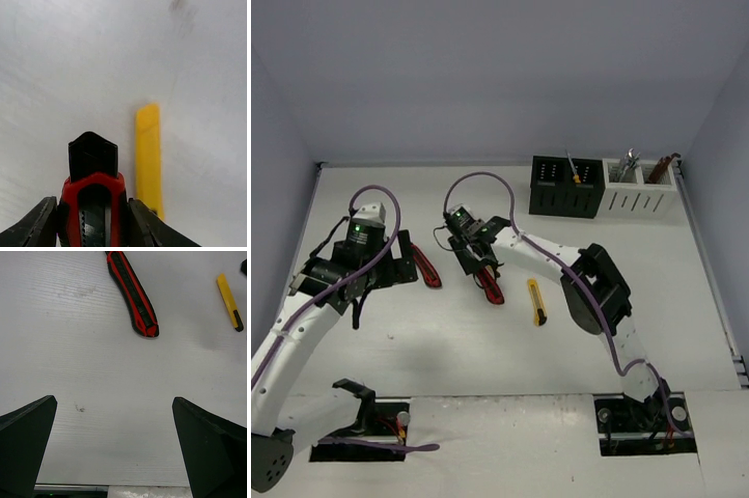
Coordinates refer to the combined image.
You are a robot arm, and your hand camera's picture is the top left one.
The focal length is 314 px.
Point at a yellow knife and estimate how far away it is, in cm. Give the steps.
Location: (149, 159)
Edges: (135, 162), (162, 161)
Apparent size = sqrt((162 - 135)^2 + (162 - 161)^2) = 27 px
Actual size: about 1.5 cm
Depth = focal length * actual size / apparent size = 314 * 1.5 / 27 = 17.4 cm
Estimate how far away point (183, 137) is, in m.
0.18
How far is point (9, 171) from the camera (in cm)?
18.3
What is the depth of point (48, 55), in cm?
16.6
